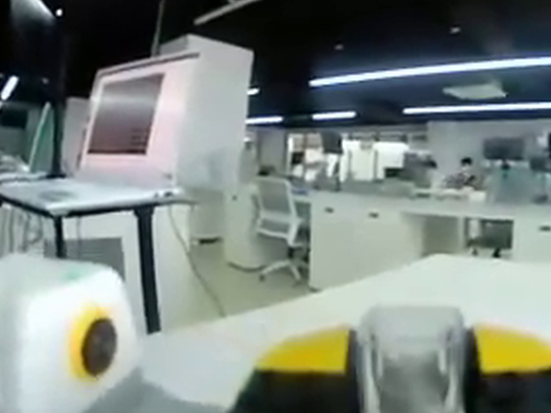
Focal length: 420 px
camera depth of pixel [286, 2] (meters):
3.8
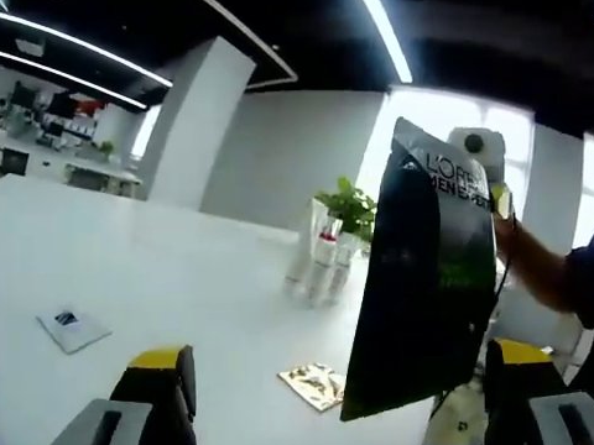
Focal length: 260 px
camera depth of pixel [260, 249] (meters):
0.9
